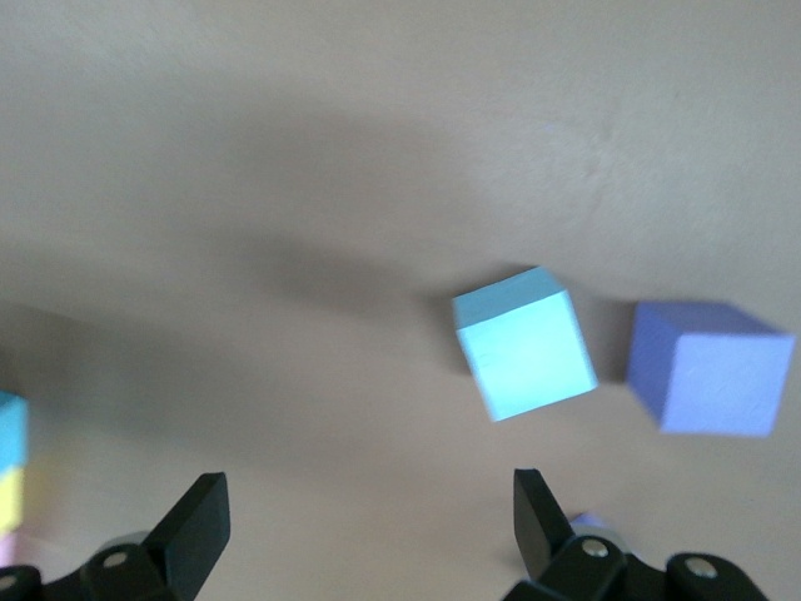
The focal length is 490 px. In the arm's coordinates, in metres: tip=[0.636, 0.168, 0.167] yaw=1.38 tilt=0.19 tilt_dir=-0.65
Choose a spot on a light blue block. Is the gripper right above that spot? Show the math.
Light blue block: pixel (525, 344)
Spot straight below the gripper: (406, 320)
Gap right in the picture ≈ 0.069 m
Gap up in the picture ≈ 0.005 m (as if seen from straight overhead; perspective puts the point's pixel below the landing spot)
Picture right, in the arm's axes = (cos(yaw), sin(yaw)) = (cos(1.38), sin(1.38)) = (0.190, 0.982)
Picture up, in the arm's axes = (-sin(yaw), cos(yaw)) = (-0.982, 0.190)
Move = gap right × picture right + gap up × picture up = 0.069 × (0.190, 0.982) + 0.005 × (-0.982, 0.190) = (0.008, 0.069) m
Goal = tip + move = (0.636, 0.168) + (0.008, 0.069) = (0.644, 0.237) m
Length of the move = √(0.008² + 0.069²) = 0.069 m
Lined up (within 0.02 m)? 0.069 ≥ 0.02, so no
